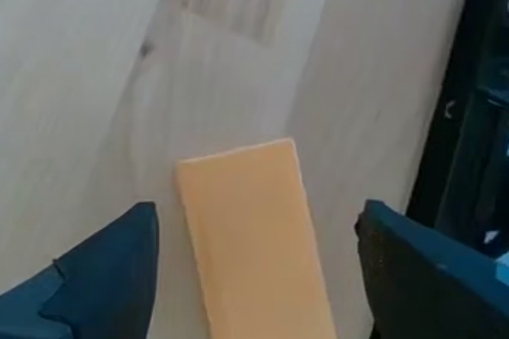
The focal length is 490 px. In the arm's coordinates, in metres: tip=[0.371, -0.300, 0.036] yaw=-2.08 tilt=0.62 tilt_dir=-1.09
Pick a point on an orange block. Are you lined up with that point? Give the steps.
Orange block: at (257, 263)
Where the gripper would land if lowered vertically: (221, 228)
Offset right in the image ≈ 0.010 m
Offset up in the image ≈ -0.008 m
Image right, in the arm's axes = (cos(yaw), sin(yaw)) = (cos(-2.08), sin(-2.08)) = (-0.487, -0.873)
Image up, in the arm's axes = (-sin(yaw), cos(yaw)) = (0.873, -0.487)
Move = offset right * image right + offset up * image up = 0.010 * (-0.487, -0.873) + (-0.008) * (0.873, -0.487) = (-0.012, -0.005) m
Goal = tip + move = (0.371, -0.300) + (-0.012, -0.005) = (0.359, -0.305) m
Distance to move = sqrt((-0.012)^2 + (-0.005)^2) = 0.013 m
Lined up (within 0.02 m)? 0.013 < 0.02, so yes
